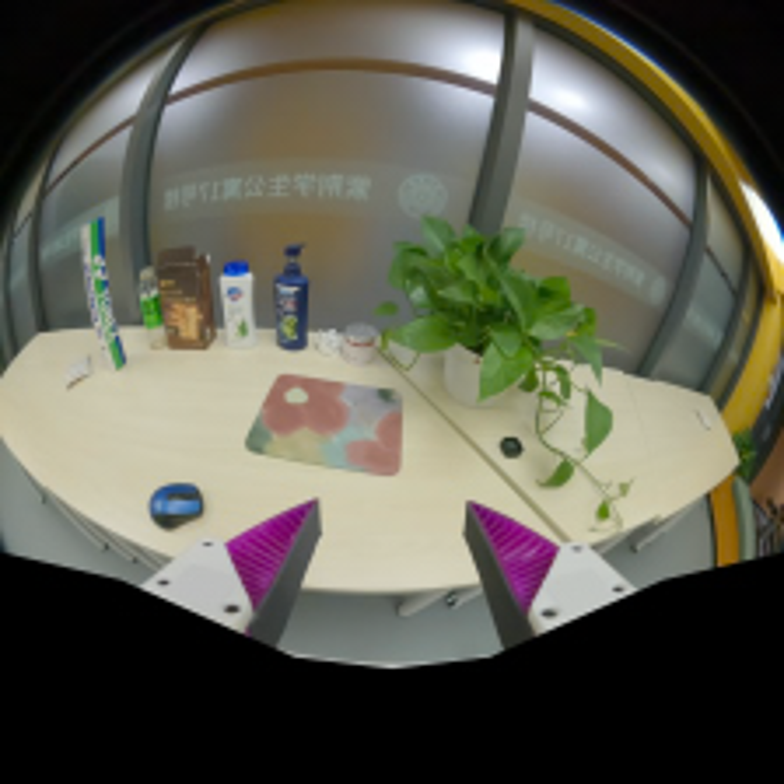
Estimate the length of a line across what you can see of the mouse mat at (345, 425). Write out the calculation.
True size ~ 25.2 cm
Opposite edges: (262, 411), (400, 435)
Size in pixels = sqrt((400 - 262)**2 + (435 - 411)**2) = 140 px
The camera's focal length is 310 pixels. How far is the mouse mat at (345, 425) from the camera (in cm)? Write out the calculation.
Distance from the camera = focal length * true size / size in pixels = 310 * 25.2 / 140 = 55.8 cm
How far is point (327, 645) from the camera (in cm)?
74.5
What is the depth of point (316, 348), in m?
0.703
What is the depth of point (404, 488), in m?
0.451
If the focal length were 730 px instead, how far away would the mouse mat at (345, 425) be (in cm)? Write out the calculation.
Distance from the camera = focal length * true size / size in pixels = 730 * 25.2 / 140 = 131.4 cm
